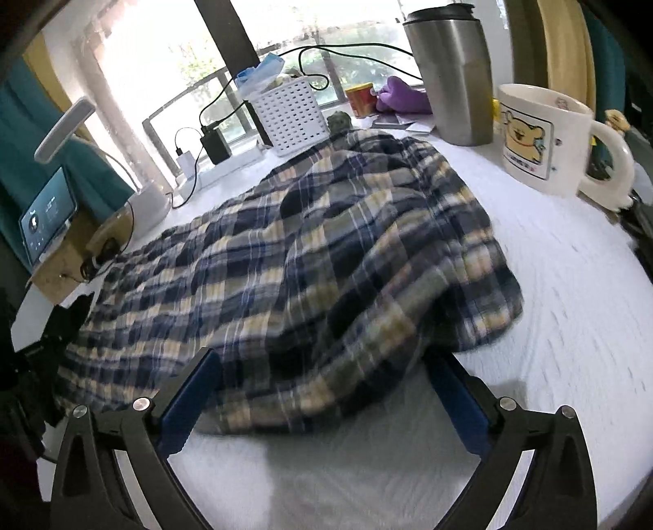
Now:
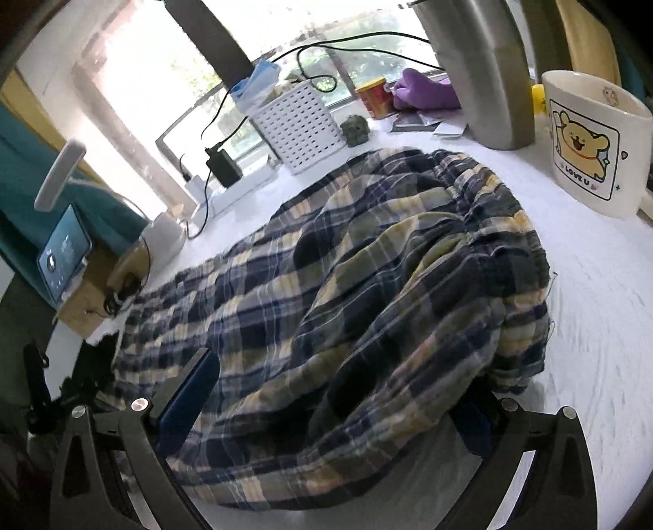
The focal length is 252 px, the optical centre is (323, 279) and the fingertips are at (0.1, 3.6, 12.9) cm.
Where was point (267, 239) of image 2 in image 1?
[257, 195]
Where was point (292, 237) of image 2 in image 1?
[279, 194]
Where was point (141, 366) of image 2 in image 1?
[119, 312]
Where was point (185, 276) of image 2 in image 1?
[172, 232]
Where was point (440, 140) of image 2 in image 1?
[411, 135]
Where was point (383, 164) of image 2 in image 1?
[360, 143]
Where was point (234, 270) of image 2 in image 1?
[225, 217]
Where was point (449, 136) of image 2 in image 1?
[419, 133]
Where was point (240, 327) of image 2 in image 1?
[227, 262]
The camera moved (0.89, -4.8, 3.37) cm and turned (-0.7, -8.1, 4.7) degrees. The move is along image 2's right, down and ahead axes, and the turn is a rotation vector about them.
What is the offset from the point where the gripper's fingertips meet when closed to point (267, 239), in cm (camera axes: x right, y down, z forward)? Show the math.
Same point in image 1: (257, 195)
Lens distortion: too large to triangulate
Estimated depth ~ 20.3 cm
Right of the camera ~ -4.6 cm
Down from the camera ~ -3.4 cm
Offset = (right, down, depth) - fingertips = (-4.6, -3.4, 20.3) - (0.1, 3.6, 12.9) = (-4.7, -7.0, 7.4) cm
Would closing now pinch that exact spot? no
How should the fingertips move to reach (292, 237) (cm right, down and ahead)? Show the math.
Same point in image 1: (279, 194)
Lens distortion: too large to triangulate
Estimated depth ~ 18.3 cm
Right of the camera ~ -2.3 cm
Down from the camera ~ -3.2 cm
Offset = (right, down, depth) - fingertips = (-2.3, -3.2, 18.3) - (0.1, 3.6, 12.9) = (-2.4, -6.8, 5.4) cm
Would closing now pinch that exact spot? no
